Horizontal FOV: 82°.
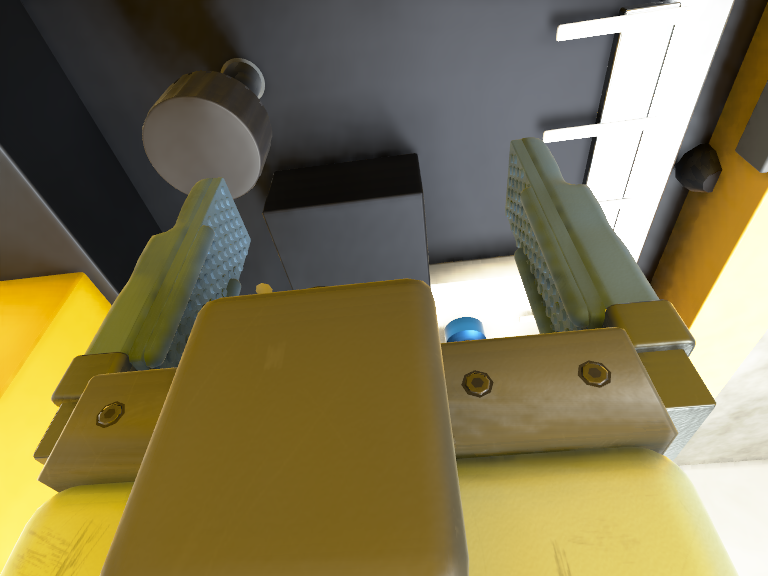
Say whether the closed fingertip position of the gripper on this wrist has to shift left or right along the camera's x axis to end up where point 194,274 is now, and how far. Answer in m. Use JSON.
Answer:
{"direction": "left", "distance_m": 0.045}

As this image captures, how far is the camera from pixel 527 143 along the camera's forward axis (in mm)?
137

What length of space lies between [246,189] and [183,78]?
0.055 m

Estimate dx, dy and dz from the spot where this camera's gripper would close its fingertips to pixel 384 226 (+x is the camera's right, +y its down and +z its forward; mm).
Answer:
(5, -6, 126)

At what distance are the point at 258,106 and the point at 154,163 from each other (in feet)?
0.181

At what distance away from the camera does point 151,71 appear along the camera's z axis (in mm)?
259

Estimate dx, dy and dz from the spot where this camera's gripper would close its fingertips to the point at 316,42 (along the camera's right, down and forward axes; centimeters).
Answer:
(-3.3, -10.6, 9.5)

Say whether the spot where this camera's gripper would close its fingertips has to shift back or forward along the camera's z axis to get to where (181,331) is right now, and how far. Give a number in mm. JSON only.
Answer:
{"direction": "back", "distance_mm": 43}

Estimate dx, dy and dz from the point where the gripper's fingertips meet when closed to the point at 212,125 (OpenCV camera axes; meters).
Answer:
(-0.070, -0.038, 0.038)

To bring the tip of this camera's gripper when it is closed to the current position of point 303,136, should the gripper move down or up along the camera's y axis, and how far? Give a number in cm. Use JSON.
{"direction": "up", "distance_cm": 6.6}

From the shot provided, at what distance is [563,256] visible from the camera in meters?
0.101

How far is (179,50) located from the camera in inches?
9.91

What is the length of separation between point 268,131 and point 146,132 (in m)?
0.054

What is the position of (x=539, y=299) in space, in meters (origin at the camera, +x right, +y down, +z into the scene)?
(0.043, 0.003, 0.122)

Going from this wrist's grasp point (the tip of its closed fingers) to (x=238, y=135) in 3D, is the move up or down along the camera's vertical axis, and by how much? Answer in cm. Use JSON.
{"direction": "up", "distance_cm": 3.5}

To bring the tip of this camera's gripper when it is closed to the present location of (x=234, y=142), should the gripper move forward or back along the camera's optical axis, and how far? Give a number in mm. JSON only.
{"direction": "forward", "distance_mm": 44}

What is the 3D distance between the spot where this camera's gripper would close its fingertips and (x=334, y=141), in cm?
15.4

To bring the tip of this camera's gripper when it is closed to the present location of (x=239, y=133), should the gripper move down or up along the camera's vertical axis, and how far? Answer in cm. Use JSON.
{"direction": "up", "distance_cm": 3.5}

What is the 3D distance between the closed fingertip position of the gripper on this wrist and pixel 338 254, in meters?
0.144

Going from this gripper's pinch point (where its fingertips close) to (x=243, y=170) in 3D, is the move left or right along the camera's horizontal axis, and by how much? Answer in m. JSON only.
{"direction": "left", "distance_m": 0.061}
